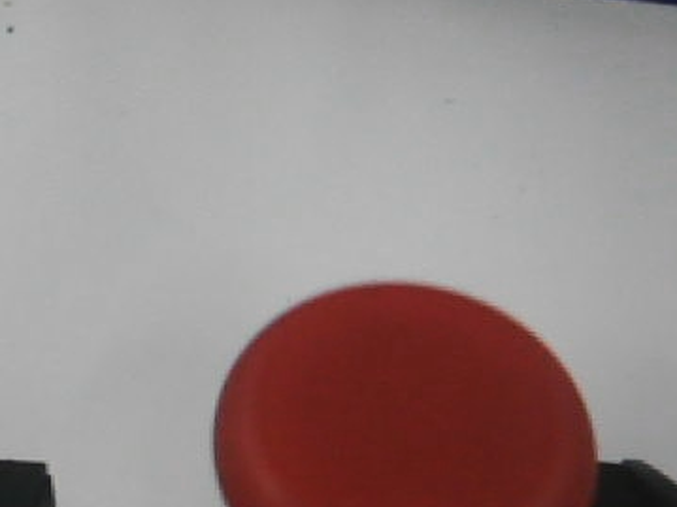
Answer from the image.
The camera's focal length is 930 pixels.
[INFO] the white table at (78, 161) depth value: 225 mm
[INFO] pixel (402, 157) distance from lens: 228 mm
[INFO] farther target (pixel (608, 360), the red button at (406, 447)): Pixel (608, 360)
[INFO] foreground pick, pixel (131, 340) vs pixel (538, 408): Pixel (538, 408)
[INFO] pixel (643, 396) distance from the white table at (78, 161): 139 mm
